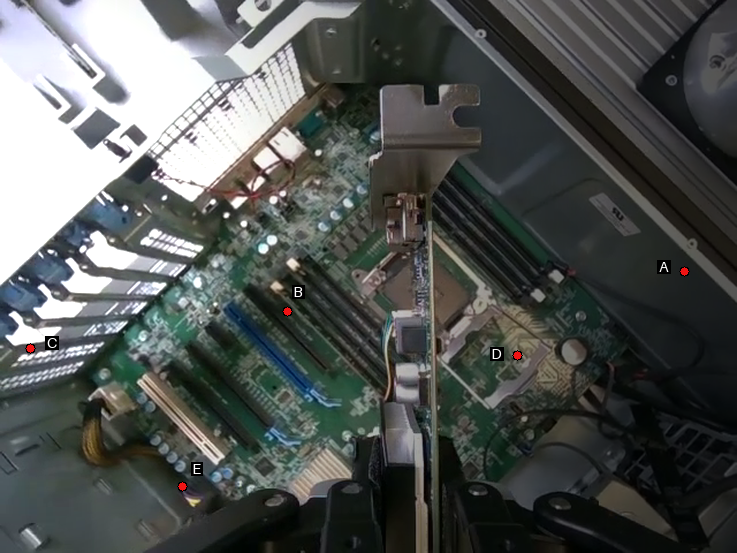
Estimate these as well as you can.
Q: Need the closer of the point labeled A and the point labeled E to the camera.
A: The point labeled A.
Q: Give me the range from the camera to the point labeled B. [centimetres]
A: Approximately 35.2 cm.
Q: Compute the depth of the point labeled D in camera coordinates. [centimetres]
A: Approximately 35.2 cm.
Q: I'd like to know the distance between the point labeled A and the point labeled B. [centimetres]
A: Approximately 25.6 cm.
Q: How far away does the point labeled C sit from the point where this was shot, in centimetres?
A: Approximately 25.6 cm.
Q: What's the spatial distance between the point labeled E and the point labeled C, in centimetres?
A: Approximately 15.3 cm.
